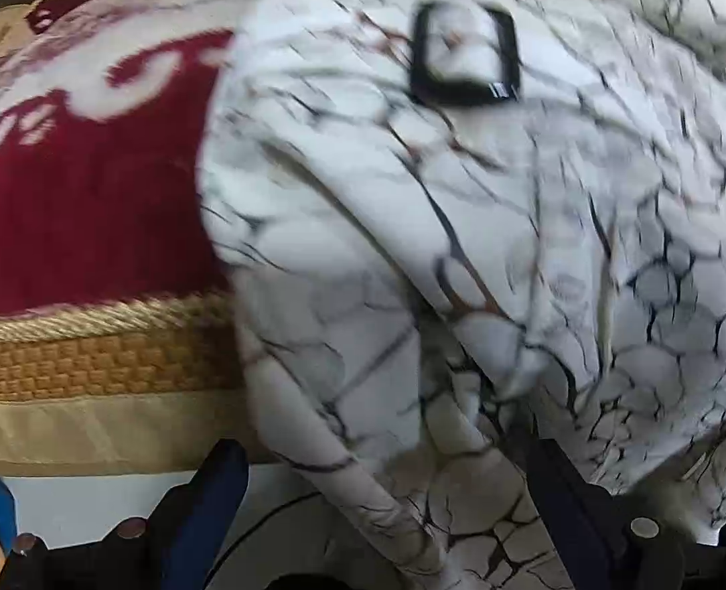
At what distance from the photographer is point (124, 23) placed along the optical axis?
0.143 metres

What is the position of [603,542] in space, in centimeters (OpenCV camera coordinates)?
(4.8, 4.8, 6.1)

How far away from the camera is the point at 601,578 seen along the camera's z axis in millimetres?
56

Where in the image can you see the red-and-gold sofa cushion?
[38, 222]

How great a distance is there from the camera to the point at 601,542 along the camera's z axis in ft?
0.201

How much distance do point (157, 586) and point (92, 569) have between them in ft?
0.054

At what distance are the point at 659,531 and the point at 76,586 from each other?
0.393 ft

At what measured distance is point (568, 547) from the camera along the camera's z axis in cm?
7.3

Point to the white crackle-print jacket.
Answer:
(552, 222)

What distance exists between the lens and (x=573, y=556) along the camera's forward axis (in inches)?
2.73

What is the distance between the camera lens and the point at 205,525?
0.255ft

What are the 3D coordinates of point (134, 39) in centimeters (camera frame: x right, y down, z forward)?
(-9.8, -11.1, 13.0)

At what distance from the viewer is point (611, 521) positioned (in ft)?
0.217

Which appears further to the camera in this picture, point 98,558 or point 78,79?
point 78,79

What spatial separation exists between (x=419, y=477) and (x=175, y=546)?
0.256 feet

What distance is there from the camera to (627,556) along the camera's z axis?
56 mm
